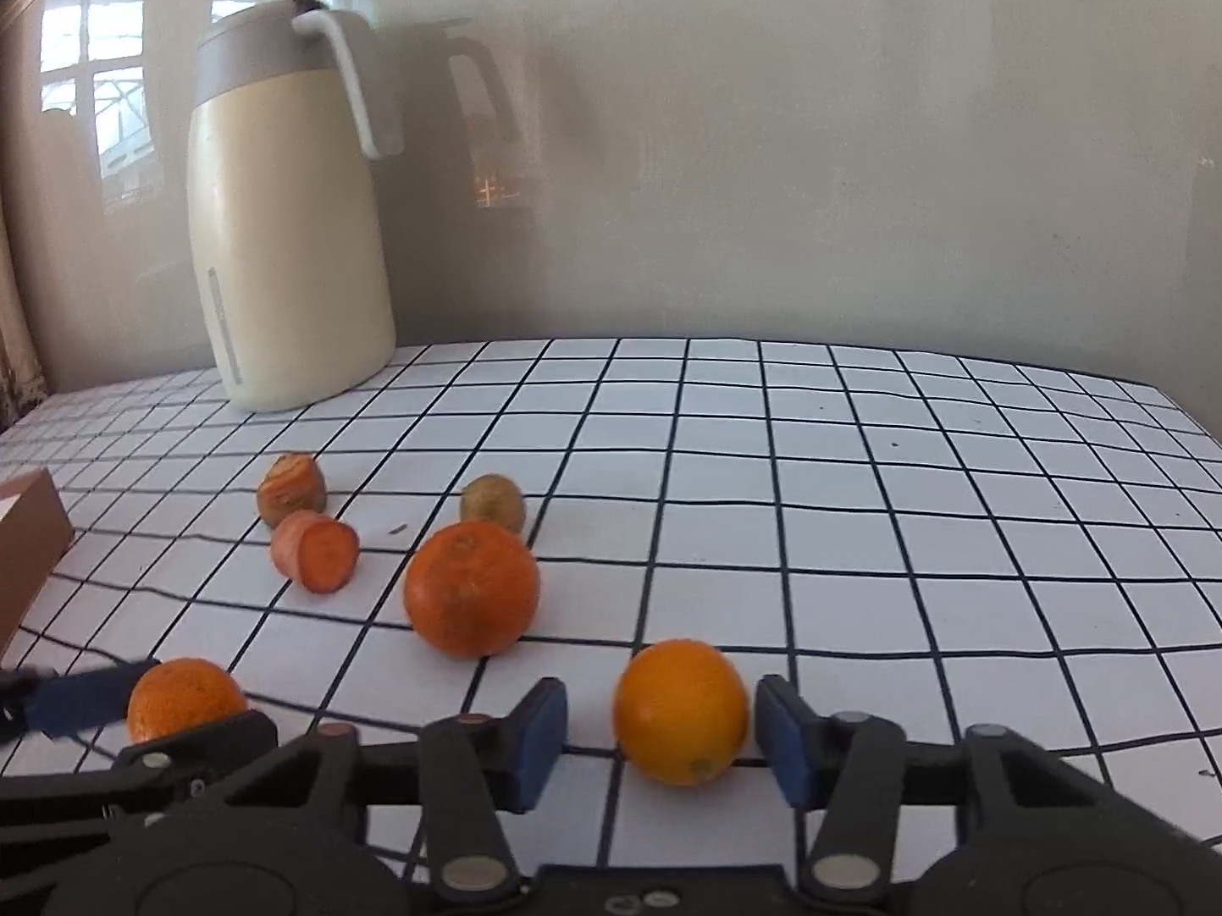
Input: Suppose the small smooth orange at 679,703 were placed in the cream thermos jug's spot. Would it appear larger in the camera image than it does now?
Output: no
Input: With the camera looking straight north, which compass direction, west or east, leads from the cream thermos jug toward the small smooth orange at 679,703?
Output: east
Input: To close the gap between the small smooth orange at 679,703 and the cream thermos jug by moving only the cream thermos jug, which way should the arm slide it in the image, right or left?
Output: right
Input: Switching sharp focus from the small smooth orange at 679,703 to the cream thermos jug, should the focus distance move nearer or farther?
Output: farther
